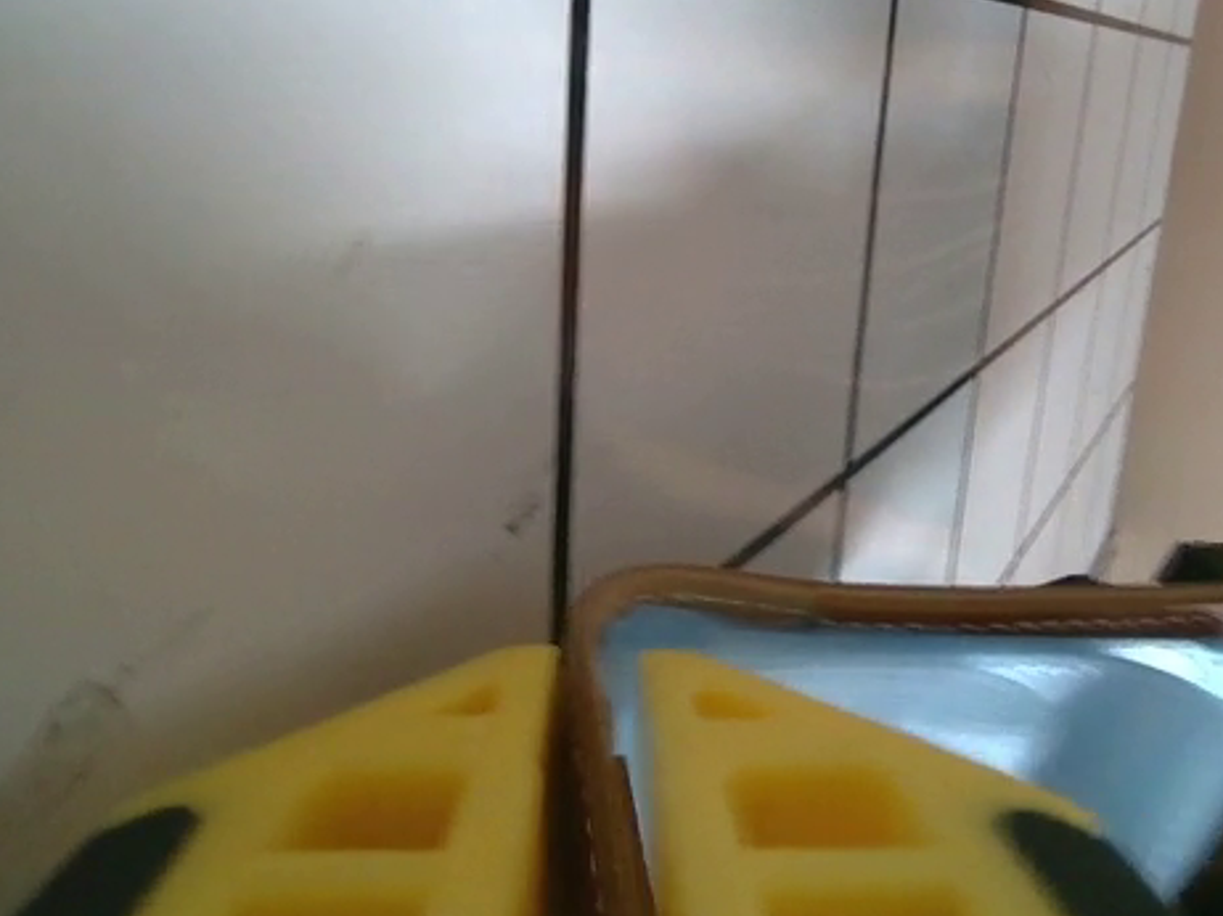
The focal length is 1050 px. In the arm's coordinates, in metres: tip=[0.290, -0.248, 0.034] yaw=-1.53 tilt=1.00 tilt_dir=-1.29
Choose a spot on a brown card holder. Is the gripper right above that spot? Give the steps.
Brown card holder: at (935, 602)
Spot straight below the gripper: (397, 616)
Gap right in the picture: about 0.041 m
Gap up in the picture: about -0.005 m
Picture right, in the arm's axes = (cos(yaw), sin(yaw)) = (cos(-1.53), sin(-1.53)) = (0.041, -0.999)
Picture up, in the arm's axes = (-sin(yaw), cos(yaw)) = (0.999, 0.041)
Move = gap right * picture right + gap up * picture up = 0.041 * (0.041, -0.999) + (-0.005) * (0.999, 0.041) = (-0.003, -0.041) m
Target = tip + move = (0.290, -0.248) + (-0.003, -0.041) = (0.287, -0.289) m
Distance to move = sqrt((-0.003)^2 + (-0.041)^2) = 0.041 m
Lined up (within 0.02 m)? 0.041 >= 0.02, so no
